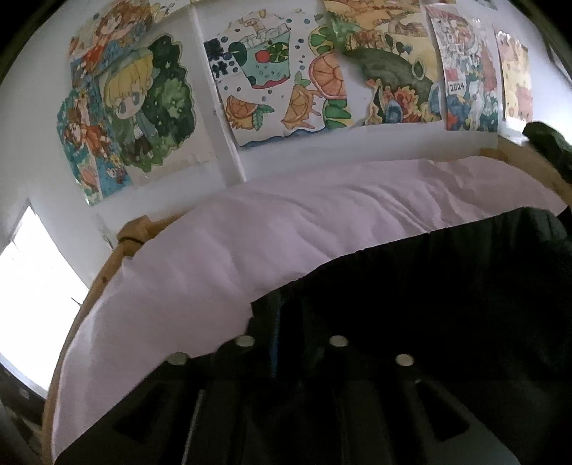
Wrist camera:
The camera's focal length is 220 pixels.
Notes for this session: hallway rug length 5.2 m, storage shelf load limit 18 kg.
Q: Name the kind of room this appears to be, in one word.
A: Bedroom
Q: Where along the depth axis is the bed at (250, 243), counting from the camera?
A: About 29.1cm.
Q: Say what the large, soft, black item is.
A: A piece of black fabric
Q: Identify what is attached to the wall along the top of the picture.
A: Several colorful illustrated drawings are attached to the wall.
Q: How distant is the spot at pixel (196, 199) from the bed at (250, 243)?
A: About 30.3cm.
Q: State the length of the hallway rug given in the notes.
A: 5.2 m
